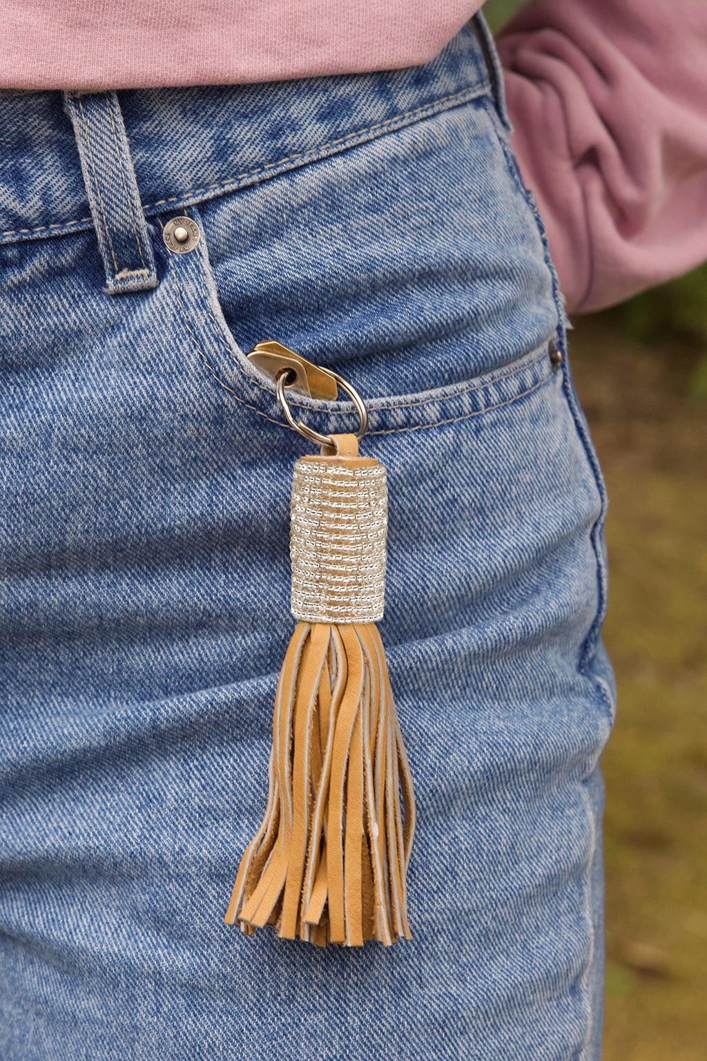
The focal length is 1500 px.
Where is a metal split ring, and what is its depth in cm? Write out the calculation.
Location: (303, 425)
Edges: (275, 393), (366, 425)
Apparent size = √((366 − 275)² + (425 − 393)²) = 96 px
Actual size ≈ 2.7 cm
Distance = focal length × actual size / apparent size = 1500 × 2.7 / 96 = 42.2 cm
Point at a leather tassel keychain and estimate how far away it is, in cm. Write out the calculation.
Location: (331, 706)
Edges: (331, 376), (331, 940)
Apparent size = 940 − 376 = 564 px
Actual size ≈ 15.5 cm
Distance = focal length × actual size / apparent size = 1500 × 15.5 / 564 = 41.2 cm
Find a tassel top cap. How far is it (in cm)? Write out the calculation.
Location: (338, 540)
Edges: (338, 621), (340, 457)
Apparent size = √((340 − 338)² + (621 − 457)²) = 164 px
Actual size ≈ 4.5 cm
Distance = focal length × actual size / apparent size = 1500 × 4.5 / 164 = 41.2 cm
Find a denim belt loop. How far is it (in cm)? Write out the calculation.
Location: (112, 192)
Edges: (89, 92), (136, 290)
Apparent size = √((136 − 89)² + (290 − 92)²) = 204 px
Actual size ≈ 5.4 cm
Distance = focal length × actual size / apparent size = 1500 × 5.4 / 204 = 39.7 cm
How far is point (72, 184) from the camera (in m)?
0.398
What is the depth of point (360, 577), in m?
0.411
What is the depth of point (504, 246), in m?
0.448
